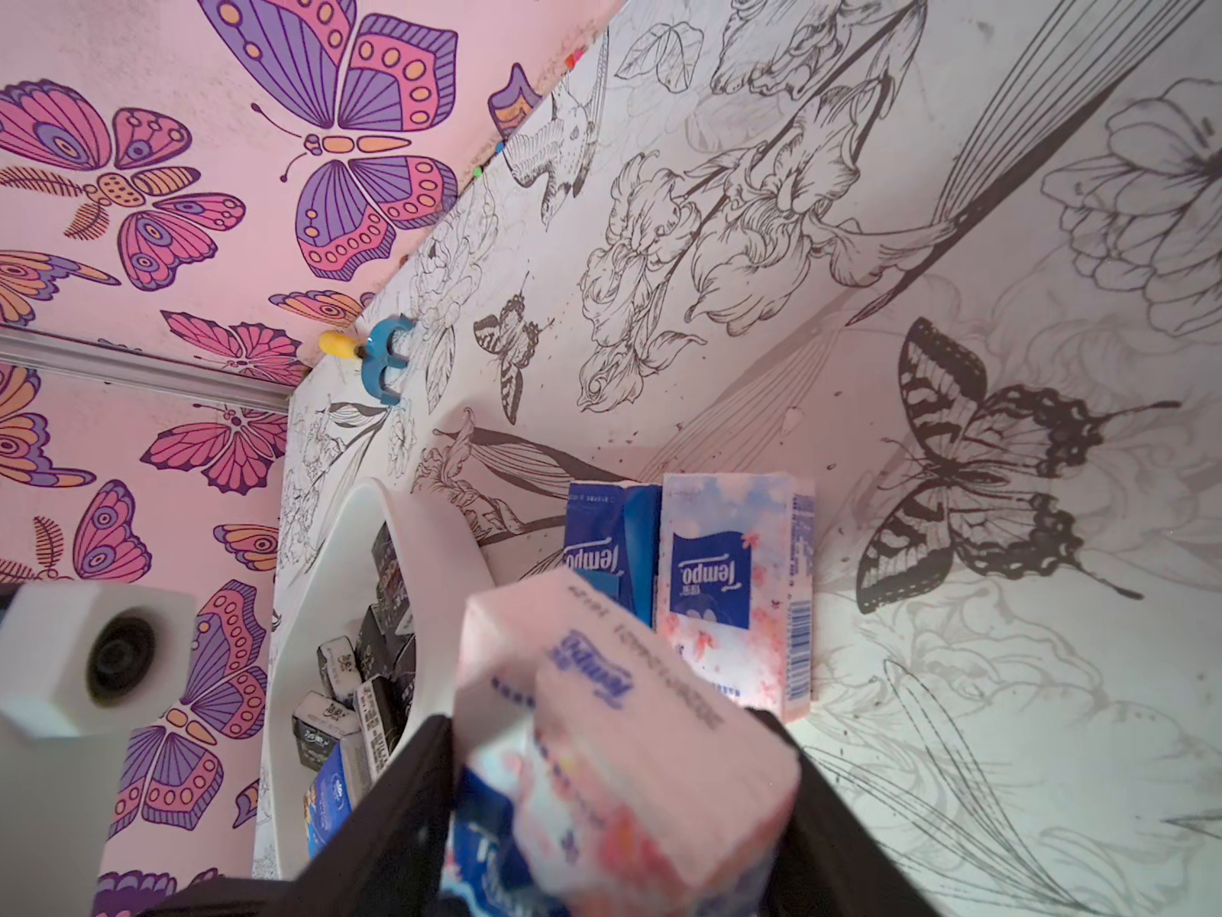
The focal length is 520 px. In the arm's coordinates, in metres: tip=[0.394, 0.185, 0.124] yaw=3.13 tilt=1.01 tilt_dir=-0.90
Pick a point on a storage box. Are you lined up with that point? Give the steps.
Storage box: at (359, 539)
Where the gripper would land, going straight down: (600, 743)
Offset right in the picture ~ -0.318 m
Offset up in the picture ~ 0.059 m
Picture right, in the arm's axes = (cos(yaw), sin(yaw)) = (cos(3.13), sin(3.13)) = (-1.000, 0.012)
Picture up, in the arm's axes = (-sin(yaw), cos(yaw)) = (-0.012, -1.000)
Move = offset right * picture right + offset up * picture up = -0.318 * (-1.000, 0.012) + 0.059 * (-0.012, -1.000) = (0.317, -0.063) m
Target = tip + move = (0.394, 0.185) + (0.317, -0.063) = (0.711, 0.122) m
Distance to move = sqrt(0.317**2 + (-0.063)**2) = 0.323 m
Lined up (within 0.02 m)? 0.323 >= 0.02, so no
